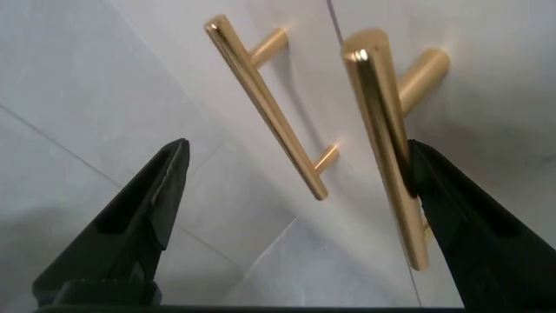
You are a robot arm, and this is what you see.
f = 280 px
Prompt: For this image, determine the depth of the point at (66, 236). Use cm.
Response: 55.2

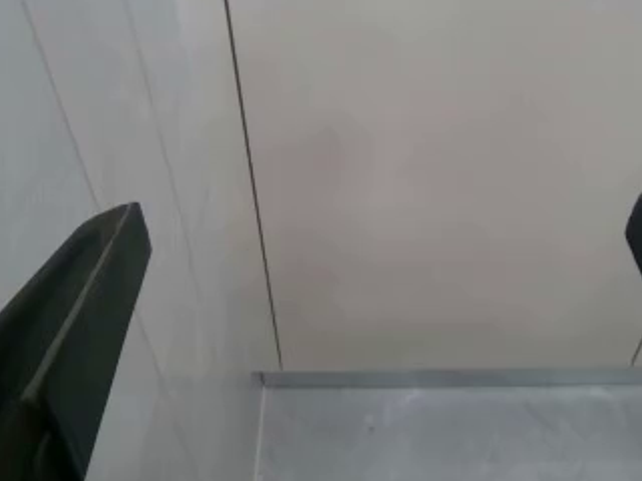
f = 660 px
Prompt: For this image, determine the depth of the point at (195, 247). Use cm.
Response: 49.9

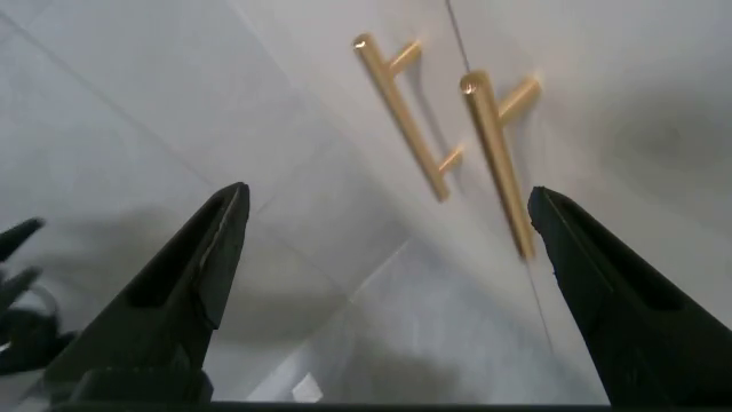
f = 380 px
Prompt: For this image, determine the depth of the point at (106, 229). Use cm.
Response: 61.4

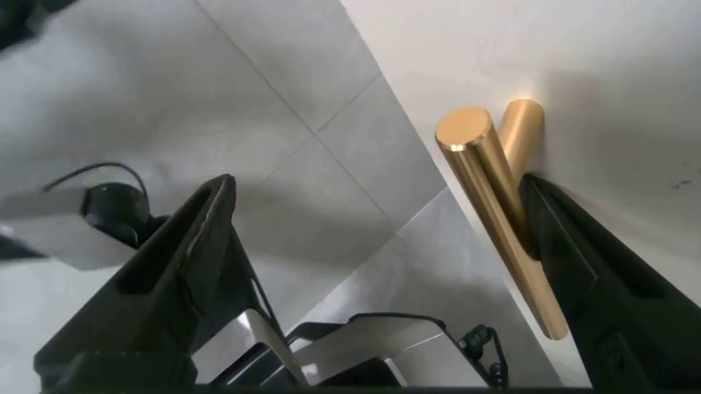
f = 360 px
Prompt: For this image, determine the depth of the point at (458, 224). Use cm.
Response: 93.3

